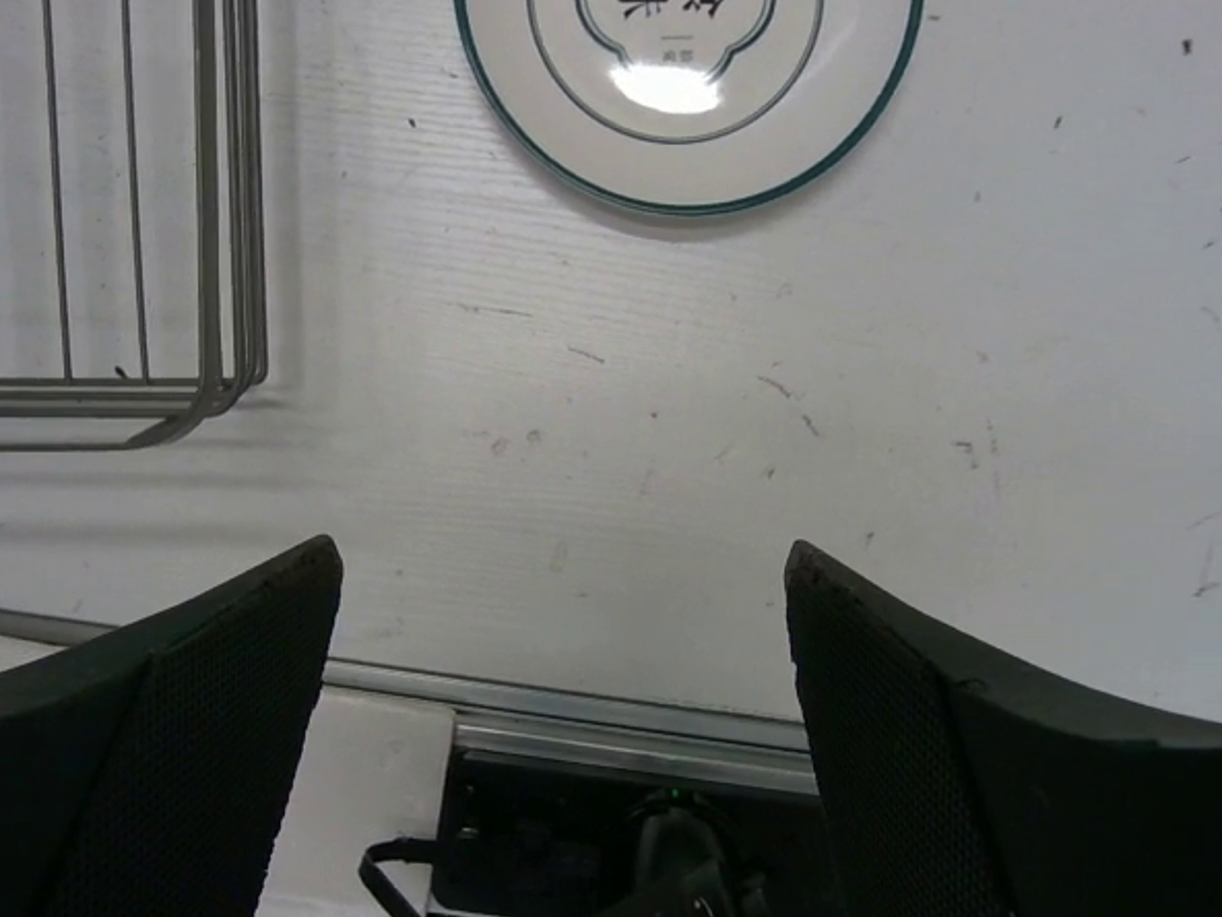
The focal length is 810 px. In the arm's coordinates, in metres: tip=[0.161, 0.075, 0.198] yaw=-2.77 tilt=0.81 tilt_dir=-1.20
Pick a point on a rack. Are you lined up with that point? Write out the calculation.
Rack: pixel (108, 333)
Going straight down, the gripper lands at: (578, 476)
Offset right in the image: about -0.196 m
Offset up in the image: about 0.058 m
Image right, in the arm's axes = (cos(yaw), sin(yaw)) = (cos(-2.77), sin(-2.77)) = (-0.932, -0.363)
Image up, in the arm's axes = (-sin(yaw), cos(yaw)) = (0.363, -0.932)
Move = offset right * image right + offset up * image up = -0.196 * (-0.932, -0.363) + 0.058 * (0.363, -0.932) = (0.204, 0.017) m
Goal = tip + move = (0.161, 0.075) + (0.204, 0.017) = (0.365, 0.092) m
Length of the move = sqrt(0.204^2 + 0.017^2) = 0.205 m
Lined up (within 0.02 m)? 0.205 >= 0.02, so no
